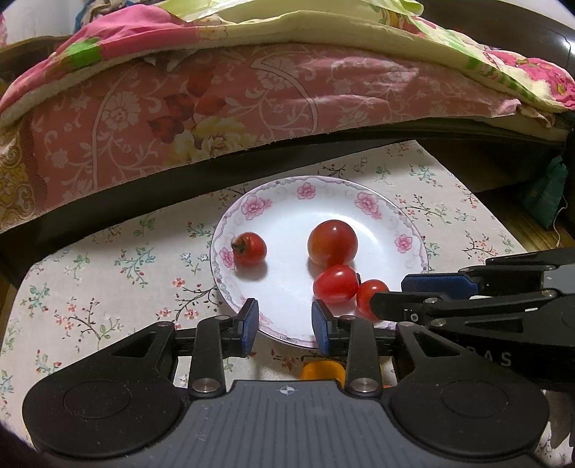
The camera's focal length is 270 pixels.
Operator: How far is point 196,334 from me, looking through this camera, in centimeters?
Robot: 9.2 cm.
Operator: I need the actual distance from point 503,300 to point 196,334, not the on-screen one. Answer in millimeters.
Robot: ~129 mm
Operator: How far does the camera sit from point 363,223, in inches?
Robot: Approximately 10.5 in.
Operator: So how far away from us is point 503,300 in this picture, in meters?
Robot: Estimated at 0.088 m.
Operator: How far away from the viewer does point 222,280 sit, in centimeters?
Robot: 19.3 cm from the camera.
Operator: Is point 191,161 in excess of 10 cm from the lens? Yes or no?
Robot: yes
